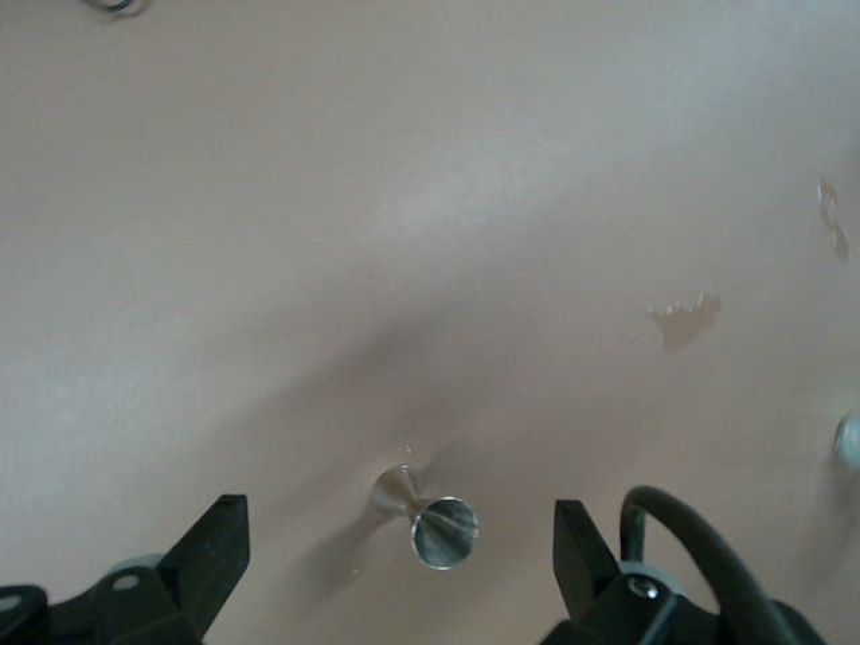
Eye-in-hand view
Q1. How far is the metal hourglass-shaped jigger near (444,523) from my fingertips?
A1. It's 219 mm.

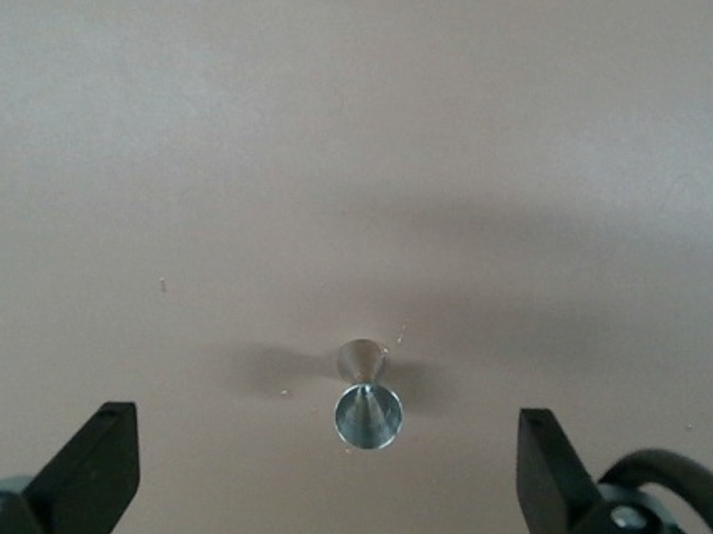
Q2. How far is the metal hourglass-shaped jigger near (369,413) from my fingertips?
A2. It's 321 mm.

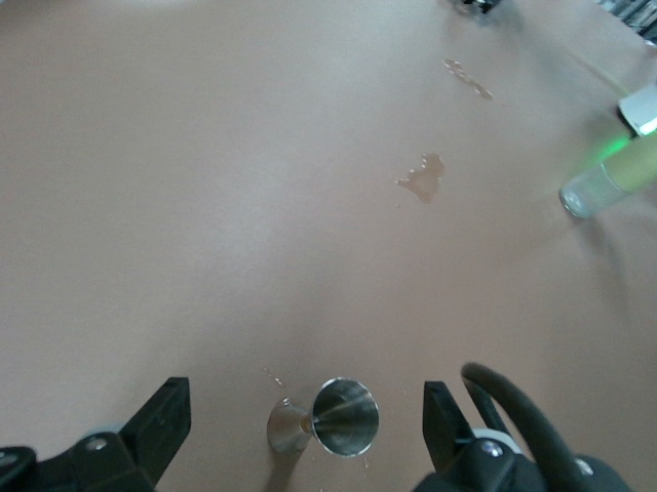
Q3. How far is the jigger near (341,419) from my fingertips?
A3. It's 120 mm.

